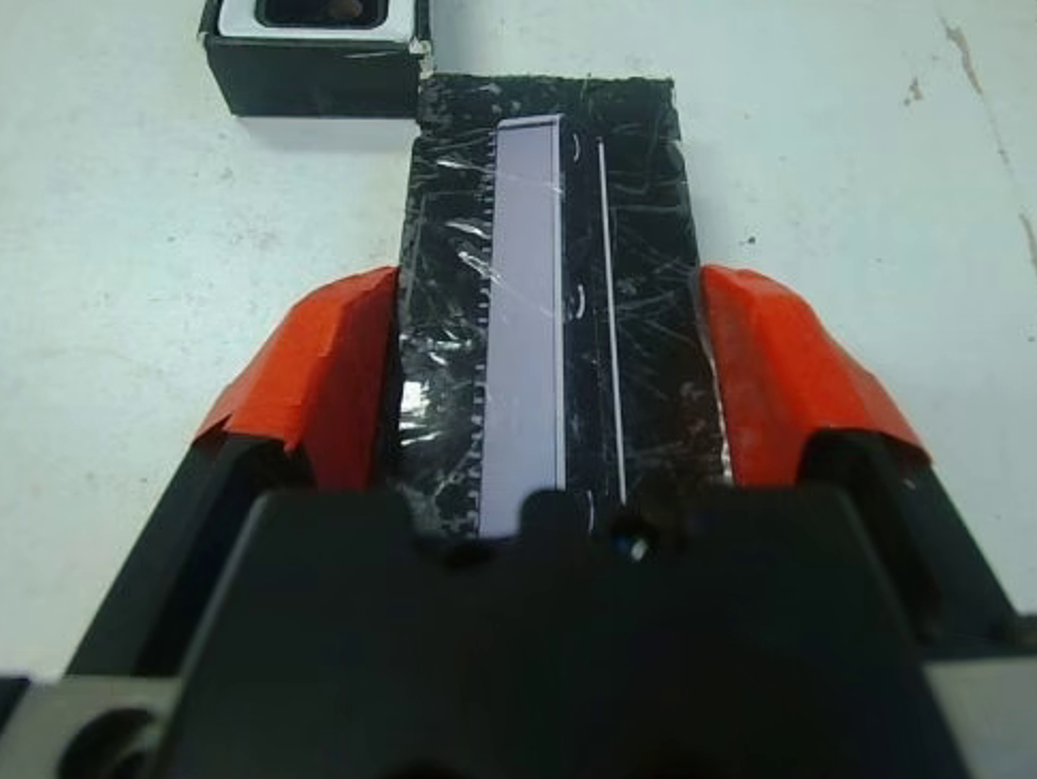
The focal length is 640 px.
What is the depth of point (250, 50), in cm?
13.5
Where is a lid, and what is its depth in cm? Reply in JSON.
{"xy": [547, 327], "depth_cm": 11.2}
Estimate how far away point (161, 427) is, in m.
0.123
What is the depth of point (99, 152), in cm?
14.9
